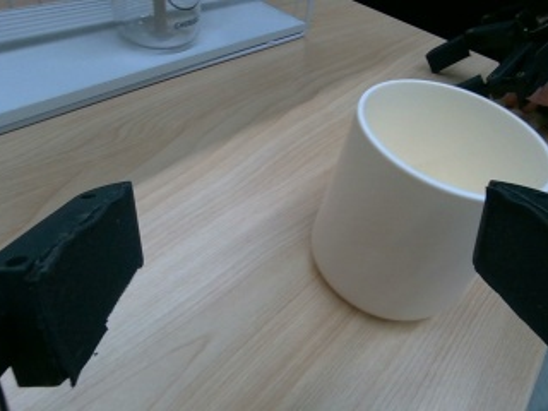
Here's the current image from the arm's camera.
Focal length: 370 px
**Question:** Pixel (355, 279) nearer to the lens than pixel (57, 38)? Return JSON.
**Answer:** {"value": true}

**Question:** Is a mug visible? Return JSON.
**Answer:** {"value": true}

